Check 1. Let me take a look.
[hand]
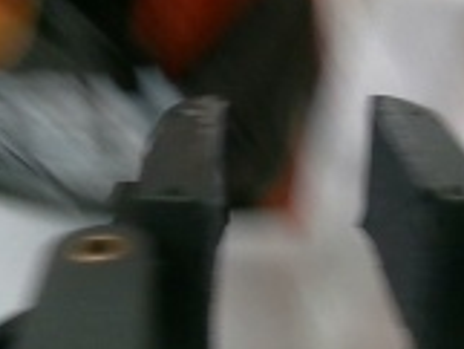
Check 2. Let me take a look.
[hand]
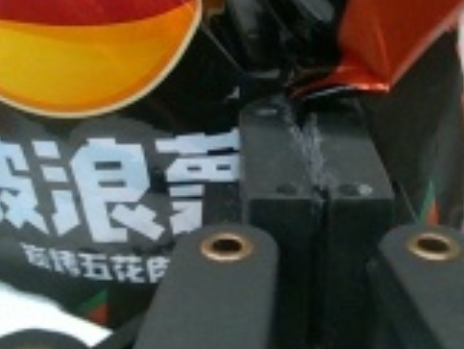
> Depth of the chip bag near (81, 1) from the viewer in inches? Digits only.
4.1
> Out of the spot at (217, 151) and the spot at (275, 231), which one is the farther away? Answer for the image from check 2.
spot at (217, 151)
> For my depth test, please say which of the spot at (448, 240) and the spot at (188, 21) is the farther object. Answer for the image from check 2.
spot at (188, 21)
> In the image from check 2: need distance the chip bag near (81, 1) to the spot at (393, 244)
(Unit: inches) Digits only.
2.5
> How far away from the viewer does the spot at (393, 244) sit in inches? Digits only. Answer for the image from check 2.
3.0
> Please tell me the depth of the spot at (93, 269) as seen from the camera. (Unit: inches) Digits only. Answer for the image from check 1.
2.7
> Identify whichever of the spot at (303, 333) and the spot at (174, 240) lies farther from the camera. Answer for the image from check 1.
spot at (303, 333)
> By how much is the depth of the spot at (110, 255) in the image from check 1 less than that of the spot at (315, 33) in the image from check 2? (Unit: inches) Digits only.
1.2
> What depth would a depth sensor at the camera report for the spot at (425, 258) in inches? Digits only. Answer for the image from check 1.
3.1
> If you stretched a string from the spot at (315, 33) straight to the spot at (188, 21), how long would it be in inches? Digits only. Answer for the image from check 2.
0.8
